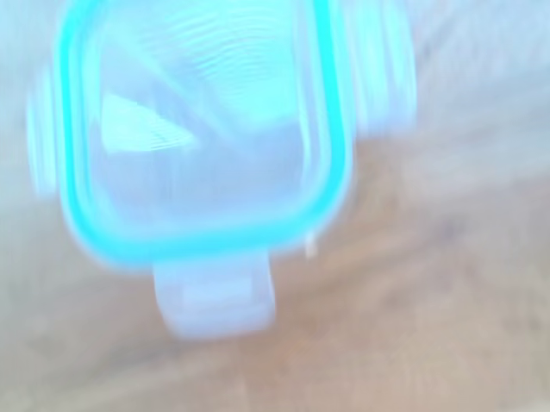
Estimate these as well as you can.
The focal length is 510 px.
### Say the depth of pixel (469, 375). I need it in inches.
9.6 inches.

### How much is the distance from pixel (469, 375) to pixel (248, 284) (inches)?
4.6 inches.

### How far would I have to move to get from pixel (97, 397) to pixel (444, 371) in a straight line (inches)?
7.1 inches.

